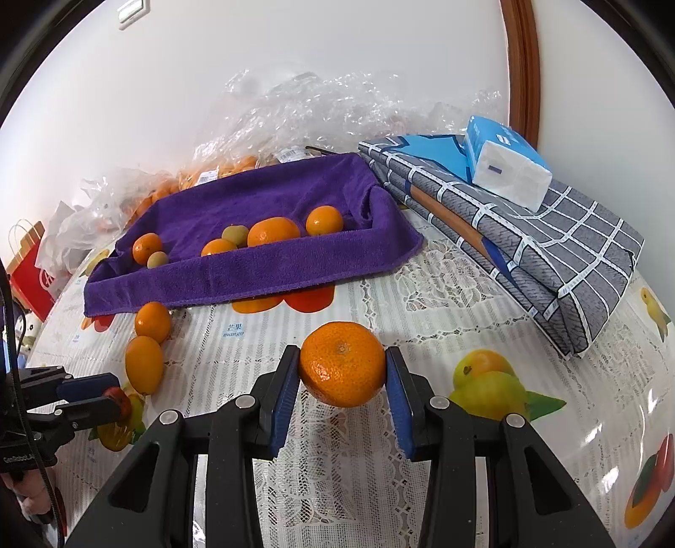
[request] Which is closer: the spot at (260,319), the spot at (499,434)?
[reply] The spot at (499,434) is nearer.
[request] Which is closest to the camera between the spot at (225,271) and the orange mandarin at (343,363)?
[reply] Pretty sure it's the orange mandarin at (343,363).
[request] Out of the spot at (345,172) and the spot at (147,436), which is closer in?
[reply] It's the spot at (147,436).
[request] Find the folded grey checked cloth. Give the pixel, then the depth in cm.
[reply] (527,253), 14 cm
